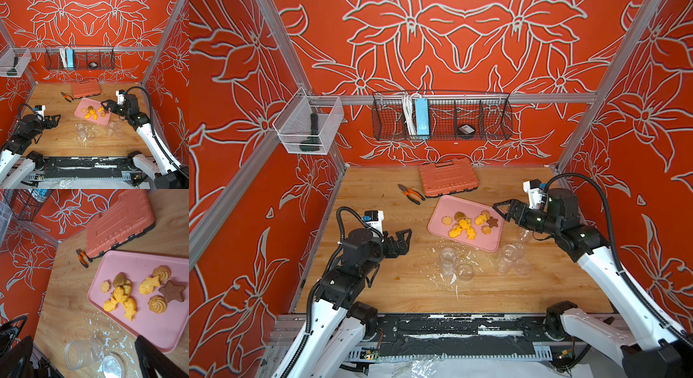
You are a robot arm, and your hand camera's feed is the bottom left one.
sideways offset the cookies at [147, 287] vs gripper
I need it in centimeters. About 17 cm right.
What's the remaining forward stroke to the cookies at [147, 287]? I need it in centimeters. Roughly 20 cm.
